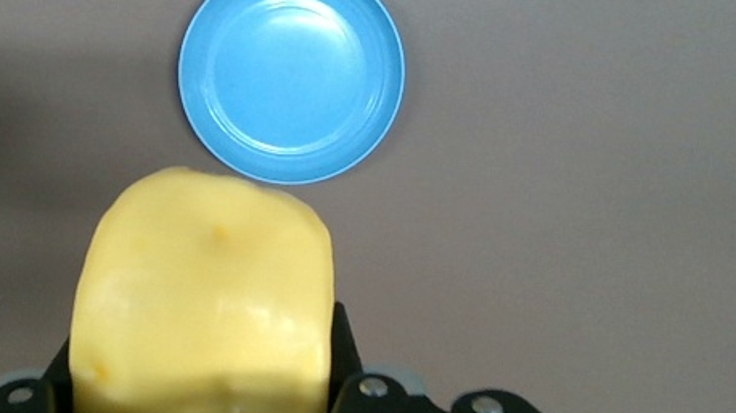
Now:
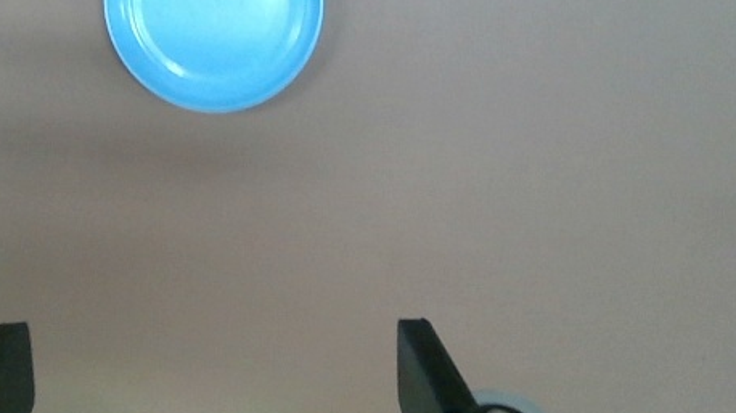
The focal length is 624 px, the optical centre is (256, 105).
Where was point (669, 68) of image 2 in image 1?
out of view
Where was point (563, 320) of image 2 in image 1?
[641, 382]
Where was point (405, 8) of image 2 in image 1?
[483, 75]
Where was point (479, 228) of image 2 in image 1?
[557, 293]
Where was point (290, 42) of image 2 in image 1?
[368, 110]
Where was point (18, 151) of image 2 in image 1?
[82, 230]
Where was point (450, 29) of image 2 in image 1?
[527, 95]
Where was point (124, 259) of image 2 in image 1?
hidden
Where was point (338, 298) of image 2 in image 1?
[415, 369]
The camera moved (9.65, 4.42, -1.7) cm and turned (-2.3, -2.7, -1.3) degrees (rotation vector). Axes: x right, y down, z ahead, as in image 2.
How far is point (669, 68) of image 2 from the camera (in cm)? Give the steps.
Match in image 1: out of view, so can't triangulate
Depth ≈ 57.1 cm
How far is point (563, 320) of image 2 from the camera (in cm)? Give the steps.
Match in image 1: (641, 382)
Lens distortion: small
Corrected for the turn = (641, 382) rotated by (2.3, 2.7, 1.3) degrees = (669, 369)
Parallax in x = 669 - 563 = 106 px
Pixels from centre = 669 - 256 = 413 px
Depth = (focal length × move right - pixels from centre × move ahead) / parallax = (624 × 9.65 - 413 × (-1.7)) / 106 = (6021.6 - (-702.1)) / 106 = 6723.7 / 106 = 63.4 cm
